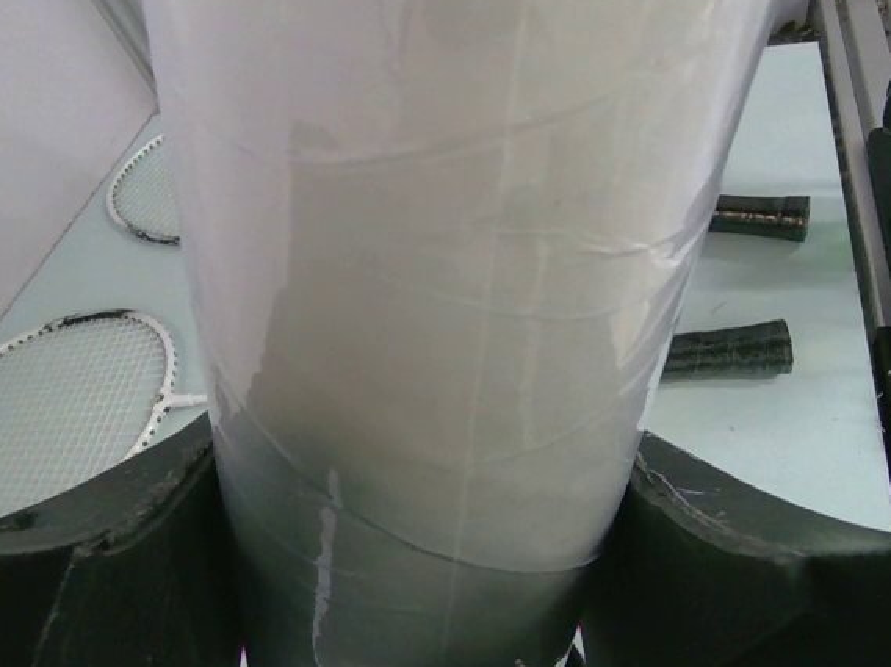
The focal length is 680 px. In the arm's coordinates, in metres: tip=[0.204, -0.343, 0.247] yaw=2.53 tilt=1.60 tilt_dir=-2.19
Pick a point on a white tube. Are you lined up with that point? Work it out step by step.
White tube: pixel (451, 96)
Going straight down, the gripper lands at: (564, 655)
Offset right in the image ≈ 0.031 m (as if seen from straight overhead; perspective puts the point's pixel left of the landing spot)
Offset up in the image ≈ -0.039 m (as if seen from straight overhead; perspective puts the point's pixel above the landing spot)
Image right, in the arm's axes = (cos(yaw), sin(yaw)) = (cos(2.53), sin(2.53)) = (-0.819, 0.574)
Image up, in the arm's axes = (-sin(yaw), cos(yaw)) = (-0.574, -0.819)
Move = offset right * image right + offset up * image up = 0.031 * (-0.819, 0.574) + (-0.039) * (-0.574, -0.819) = (-0.003, 0.050) m
Target = tip + move = (0.204, -0.343) + (-0.003, 0.050) = (0.201, -0.293) m
Distance to move = sqrt((-0.003)^2 + 0.050^2) = 0.050 m
Lined up (within 0.02 m)? 0.050 >= 0.02, so no
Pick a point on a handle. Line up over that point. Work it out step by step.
Handle: pixel (760, 216)
Going straight down, the gripper lands at: (564, 655)
Offset right in the image ≈ 0.161 m
Offset up in the image ≈ 0.247 m
Image right, in the arm's axes = (cos(yaw), sin(yaw)) = (cos(2.53), sin(2.53)) = (-0.819, 0.574)
Image up, in the arm's axes = (-sin(yaw), cos(yaw)) = (-0.574, -0.819)
Move = offset right * image right + offset up * image up = 0.161 * (-0.819, 0.574) + 0.247 * (-0.574, -0.819) = (-0.274, -0.110) m
Target = tip + move = (0.204, -0.343) + (-0.274, -0.110) = (-0.070, -0.453) m
Distance to move = sqrt((-0.274)^2 + (-0.110)^2) = 0.295 m
Lined up to begin with (within 0.02 m)? 0.295 >= 0.02, so no
